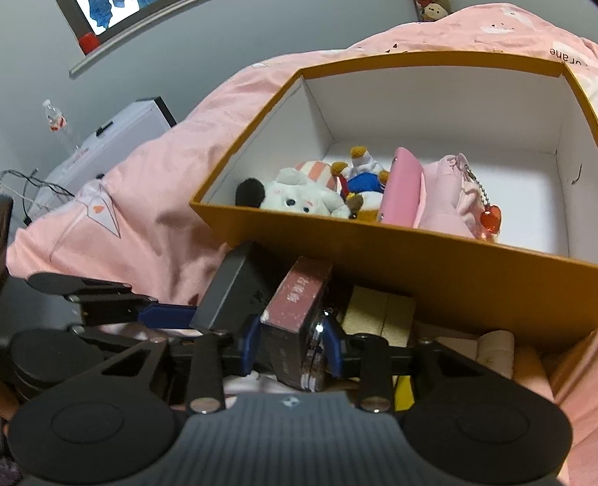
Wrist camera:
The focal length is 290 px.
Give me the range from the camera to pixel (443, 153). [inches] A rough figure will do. Depth: 11 in.
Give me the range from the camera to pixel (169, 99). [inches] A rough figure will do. Depth: 44 in.
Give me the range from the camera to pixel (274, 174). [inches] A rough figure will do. Depth: 12 in.
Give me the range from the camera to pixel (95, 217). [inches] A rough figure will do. Depth: 9 in.
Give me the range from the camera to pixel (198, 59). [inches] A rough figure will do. Depth: 43 in.
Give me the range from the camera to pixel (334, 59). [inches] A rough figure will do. Depth: 17 in.
